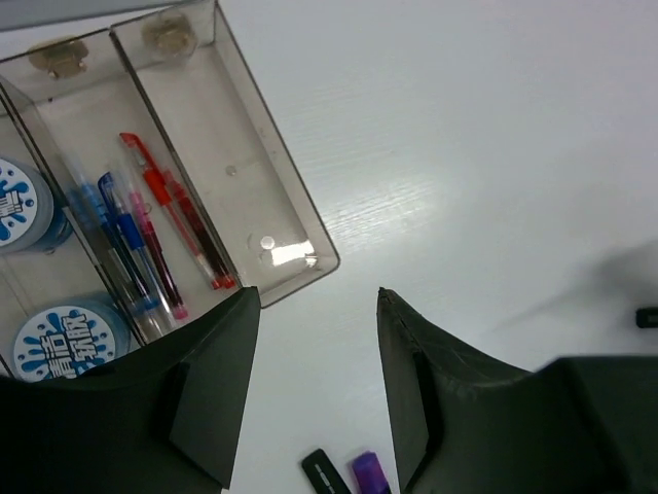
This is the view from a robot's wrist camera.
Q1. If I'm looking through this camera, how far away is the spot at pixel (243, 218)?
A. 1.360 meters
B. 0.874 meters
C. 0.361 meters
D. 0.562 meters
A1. C

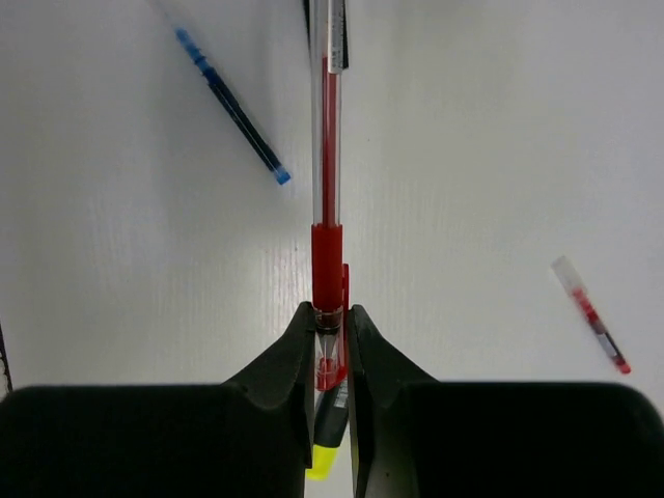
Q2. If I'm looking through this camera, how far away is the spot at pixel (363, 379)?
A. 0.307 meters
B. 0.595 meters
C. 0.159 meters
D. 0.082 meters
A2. D

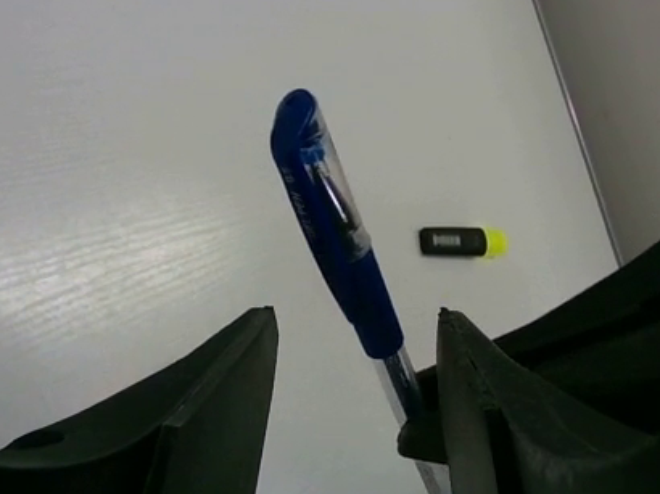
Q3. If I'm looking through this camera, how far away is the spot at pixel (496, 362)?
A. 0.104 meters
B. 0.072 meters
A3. A

